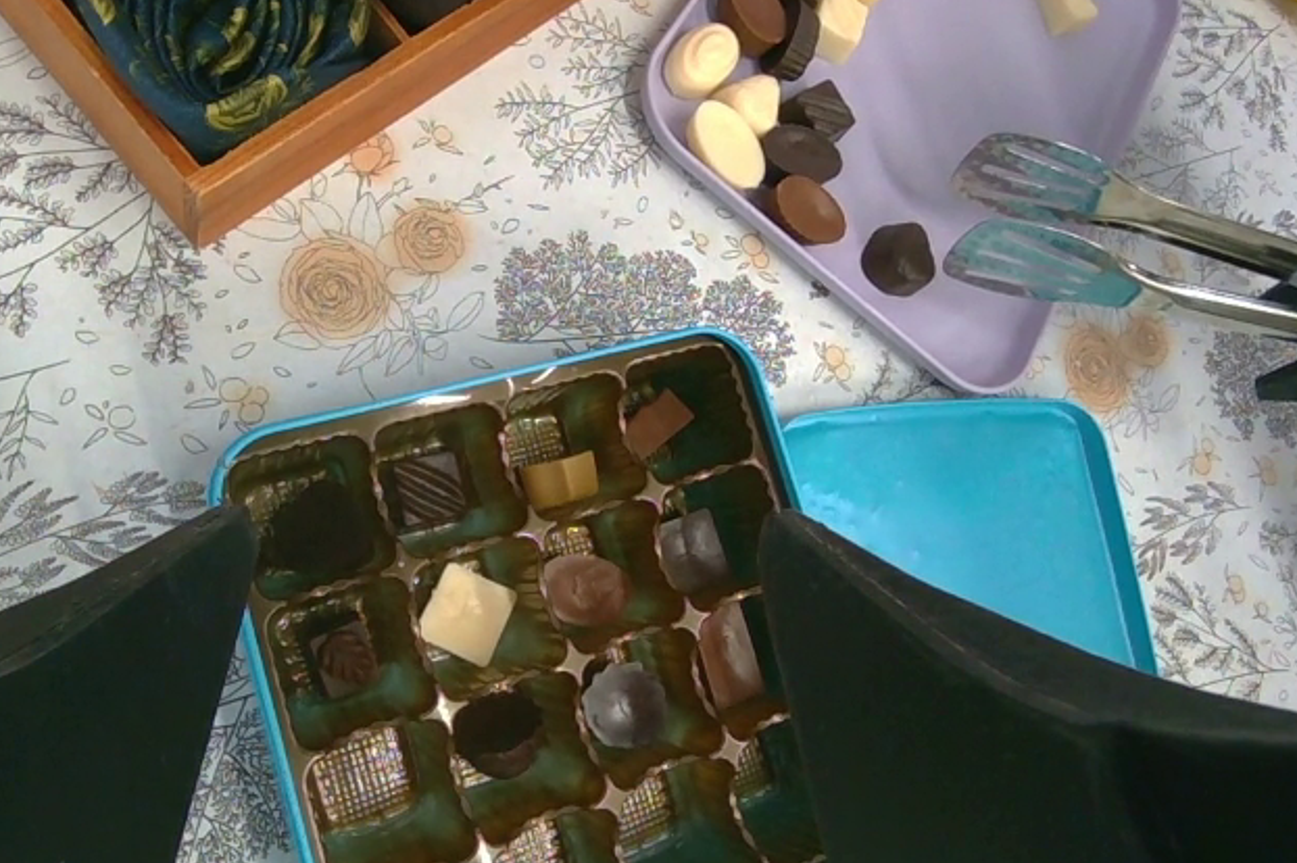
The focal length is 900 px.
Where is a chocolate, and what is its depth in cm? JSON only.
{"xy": [899, 263], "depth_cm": 38.5}
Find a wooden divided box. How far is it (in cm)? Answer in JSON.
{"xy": [217, 184], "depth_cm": 26.8}
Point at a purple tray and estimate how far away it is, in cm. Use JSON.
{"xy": [960, 74], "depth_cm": 43.7}
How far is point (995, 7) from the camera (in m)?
0.455
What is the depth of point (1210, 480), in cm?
44.5
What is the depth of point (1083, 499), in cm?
41.2
